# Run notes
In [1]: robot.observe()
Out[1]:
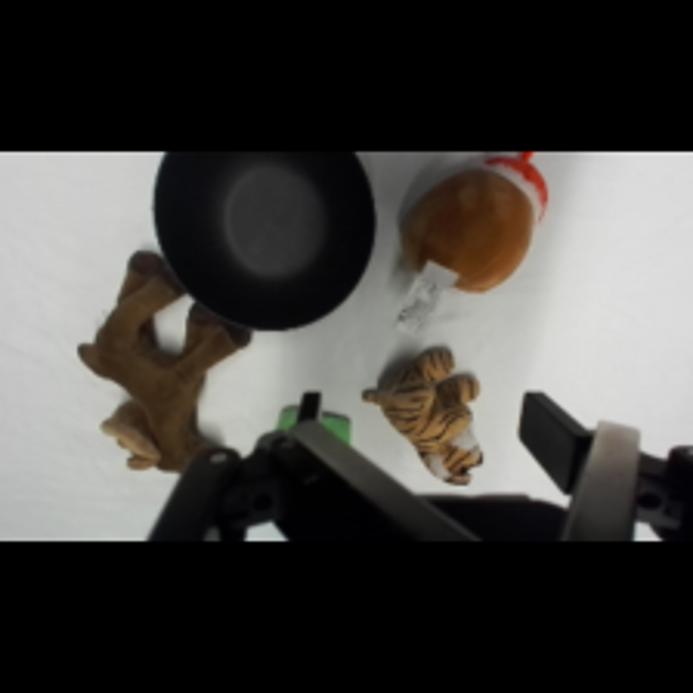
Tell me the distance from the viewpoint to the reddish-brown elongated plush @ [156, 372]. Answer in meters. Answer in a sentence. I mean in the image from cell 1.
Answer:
It's 0.352 metres away.
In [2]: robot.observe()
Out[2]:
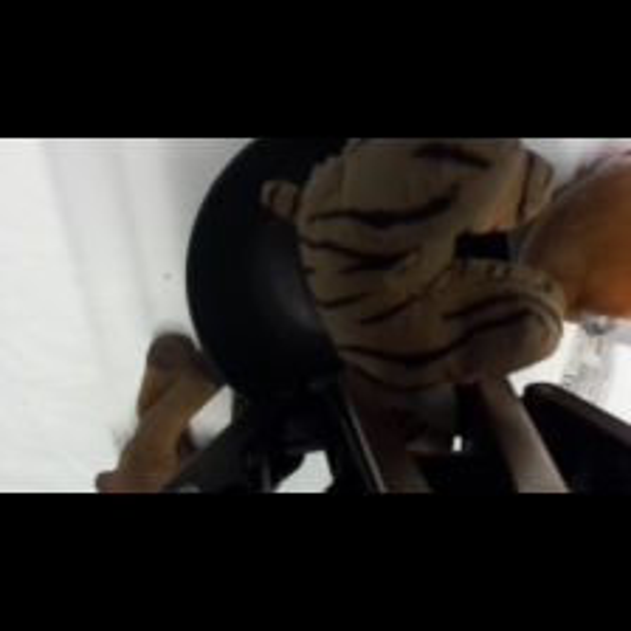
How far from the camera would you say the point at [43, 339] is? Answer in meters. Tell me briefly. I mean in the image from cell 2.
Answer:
Close to 0.235 metres.
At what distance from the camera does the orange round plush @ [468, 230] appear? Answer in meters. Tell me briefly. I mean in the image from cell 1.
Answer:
Approximately 0.288 metres.
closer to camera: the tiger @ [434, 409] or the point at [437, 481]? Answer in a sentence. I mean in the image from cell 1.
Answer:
The nearer one is the tiger @ [434, 409].
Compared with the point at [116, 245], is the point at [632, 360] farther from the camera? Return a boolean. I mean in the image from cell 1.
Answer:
true
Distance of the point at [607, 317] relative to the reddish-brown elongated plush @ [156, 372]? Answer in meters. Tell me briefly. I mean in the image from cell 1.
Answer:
Just about 0.459 metres.
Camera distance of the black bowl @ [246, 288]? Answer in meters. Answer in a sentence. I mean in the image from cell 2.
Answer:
The black bowl @ [246, 288] sits about 0.213 metres away.
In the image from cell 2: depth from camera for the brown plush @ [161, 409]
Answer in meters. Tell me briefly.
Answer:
Looks like 0.220 metres.
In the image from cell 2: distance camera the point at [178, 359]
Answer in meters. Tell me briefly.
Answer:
About 0.226 metres from the camera.
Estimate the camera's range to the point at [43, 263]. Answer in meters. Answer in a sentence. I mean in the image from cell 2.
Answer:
It's 0.221 metres away.
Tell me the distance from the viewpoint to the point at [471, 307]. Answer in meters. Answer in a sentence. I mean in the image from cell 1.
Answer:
It's roughly 0.386 metres from the lens.
